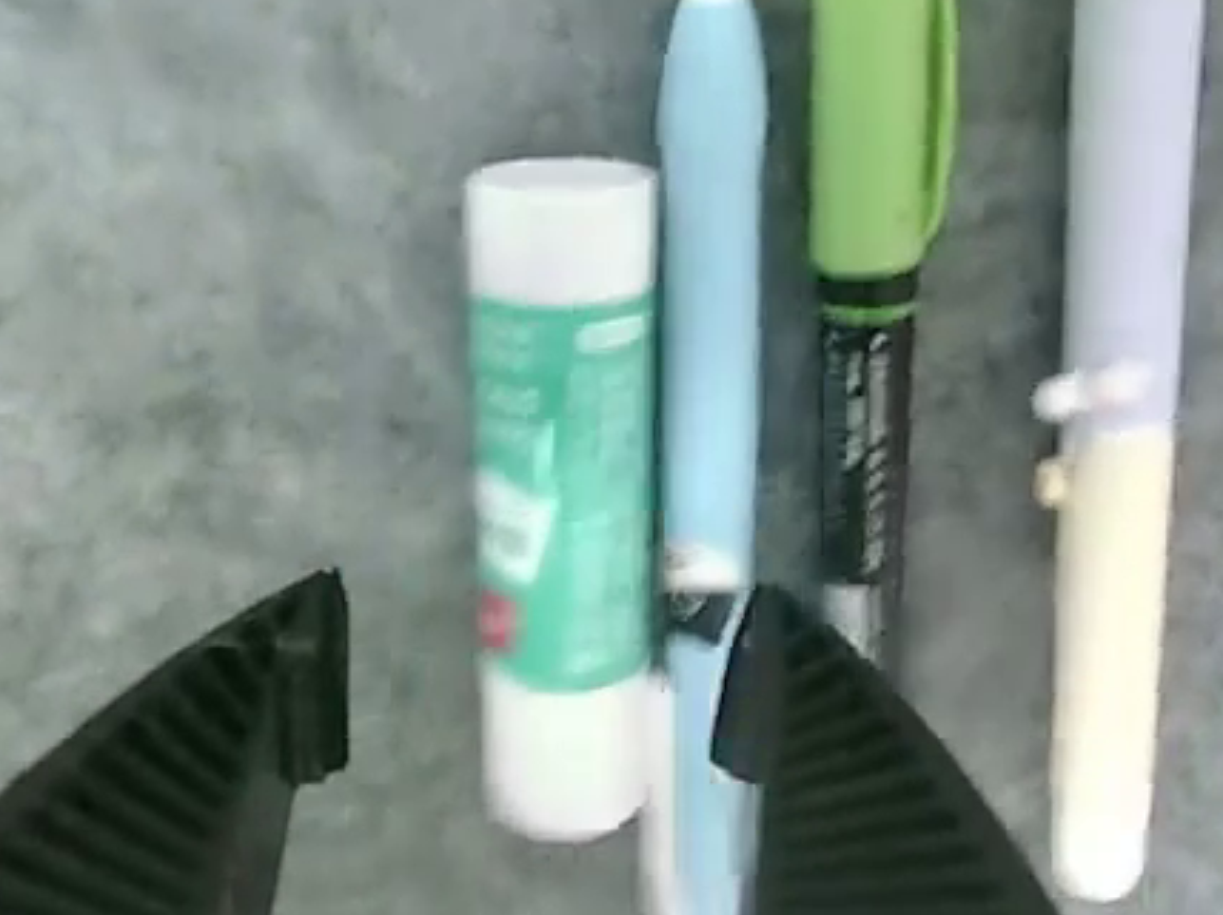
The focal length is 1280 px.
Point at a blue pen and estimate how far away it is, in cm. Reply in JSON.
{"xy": [711, 98], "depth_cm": 13.8}
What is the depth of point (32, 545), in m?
0.165
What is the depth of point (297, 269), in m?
0.153
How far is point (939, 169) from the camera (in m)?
0.141
